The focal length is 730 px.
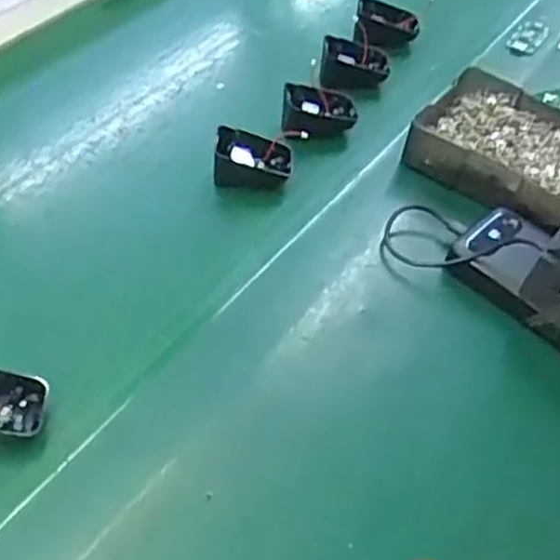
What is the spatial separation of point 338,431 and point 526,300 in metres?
0.175

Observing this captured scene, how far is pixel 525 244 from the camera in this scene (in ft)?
1.717

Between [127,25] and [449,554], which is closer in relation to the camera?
[449,554]

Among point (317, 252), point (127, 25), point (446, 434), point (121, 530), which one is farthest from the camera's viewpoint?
point (127, 25)

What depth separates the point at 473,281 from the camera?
56.5 centimetres

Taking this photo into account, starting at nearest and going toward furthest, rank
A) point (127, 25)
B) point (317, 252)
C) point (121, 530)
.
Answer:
point (121, 530) < point (317, 252) < point (127, 25)

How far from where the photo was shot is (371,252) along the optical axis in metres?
0.575

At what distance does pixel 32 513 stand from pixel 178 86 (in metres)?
0.452

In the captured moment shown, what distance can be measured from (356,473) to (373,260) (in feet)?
0.589

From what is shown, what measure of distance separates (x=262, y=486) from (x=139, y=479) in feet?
0.248

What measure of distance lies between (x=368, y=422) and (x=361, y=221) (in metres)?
0.190

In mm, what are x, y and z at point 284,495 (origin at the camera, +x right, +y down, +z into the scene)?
(2, 130, 445)

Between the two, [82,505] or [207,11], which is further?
[207,11]

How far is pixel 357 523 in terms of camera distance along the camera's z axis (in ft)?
1.444

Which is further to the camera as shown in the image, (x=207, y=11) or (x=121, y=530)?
(x=207, y=11)

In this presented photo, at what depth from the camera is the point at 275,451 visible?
1.500 feet

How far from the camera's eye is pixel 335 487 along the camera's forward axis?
1.472 ft

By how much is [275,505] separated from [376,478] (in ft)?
0.209

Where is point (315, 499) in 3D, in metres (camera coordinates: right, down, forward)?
(0.021, 0.132, 0.447)

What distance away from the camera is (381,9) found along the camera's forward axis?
78.4 centimetres

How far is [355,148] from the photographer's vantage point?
0.682 m

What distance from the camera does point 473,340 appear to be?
0.533 m

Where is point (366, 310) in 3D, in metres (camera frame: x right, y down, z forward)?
(0.062, 0.022, 0.535)
